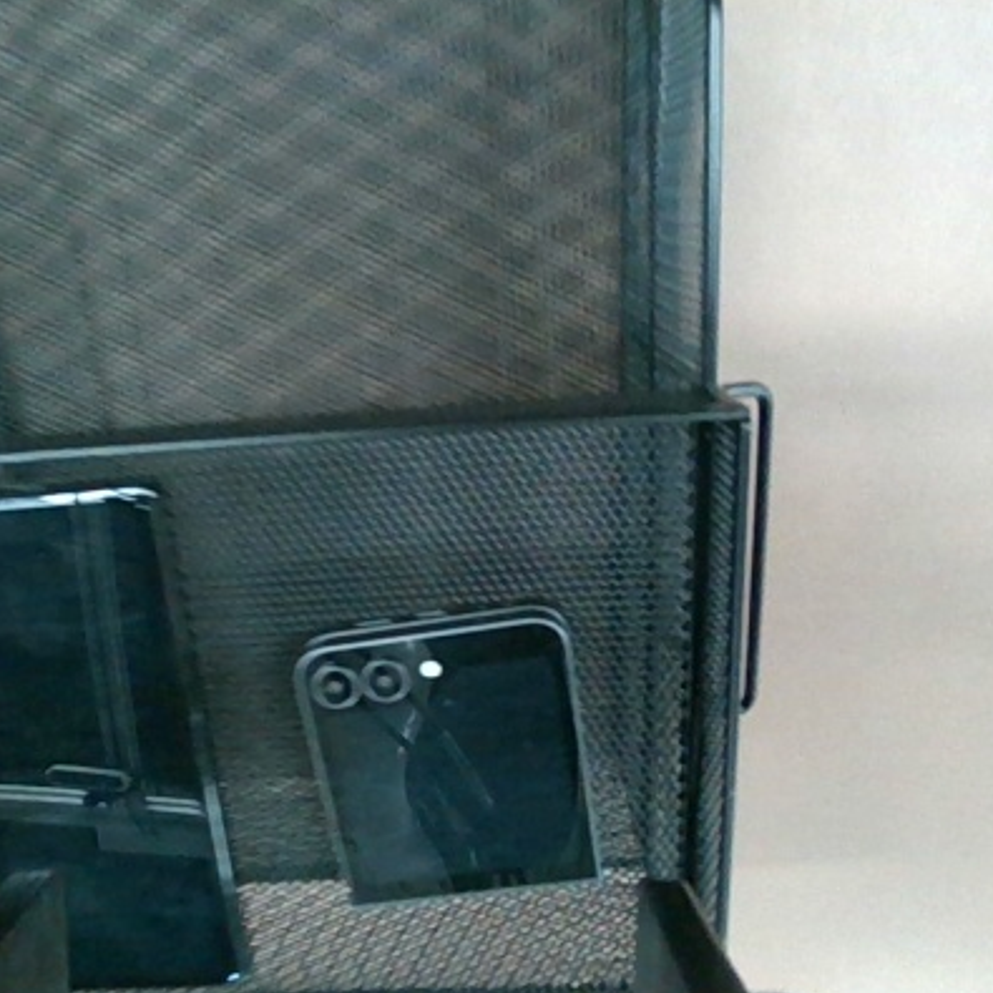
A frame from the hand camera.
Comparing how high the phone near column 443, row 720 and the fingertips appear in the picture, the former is higher.
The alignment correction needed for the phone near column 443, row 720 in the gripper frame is 1.7cm to the right and 0.1cm up.
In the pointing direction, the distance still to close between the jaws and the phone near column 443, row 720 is 10.5cm.
